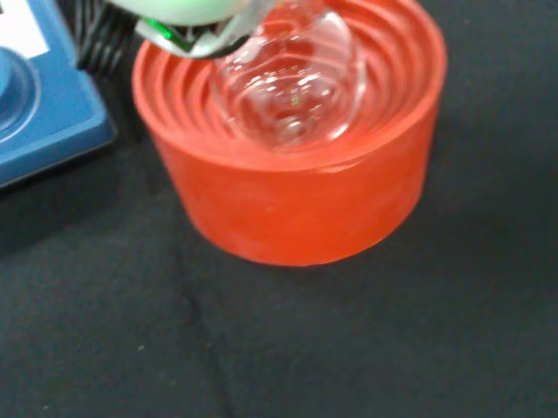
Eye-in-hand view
How far apart are the stand at (305,209) and the flask at (293,75) in real space, point to point?
Answer: 4.1 cm
how far is the surface at (265,365) from the surface at (126,158) in real life
Answer: 10.3 cm
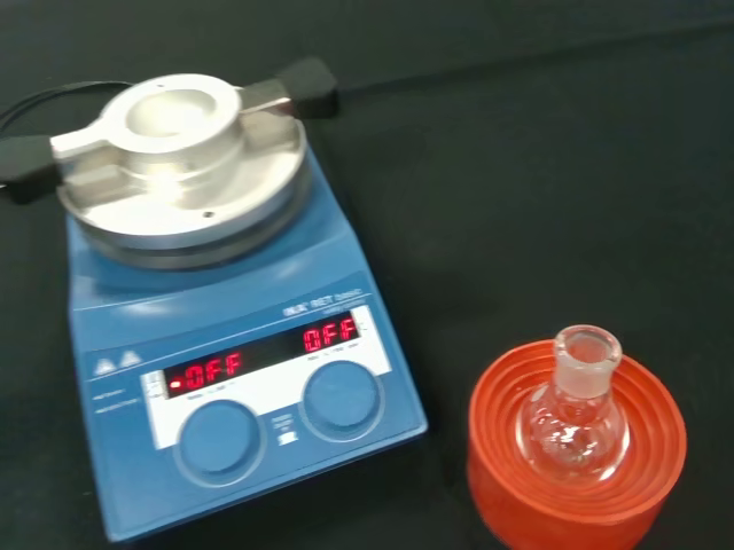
How far apart are the round-bottom flask at (572,421) and the surface at (172,85) in real space, point to point?
Answer: 29.0 cm
how far is the surface at (262,273) from the surface at (52,235) in real life
Answer: 20.5 cm
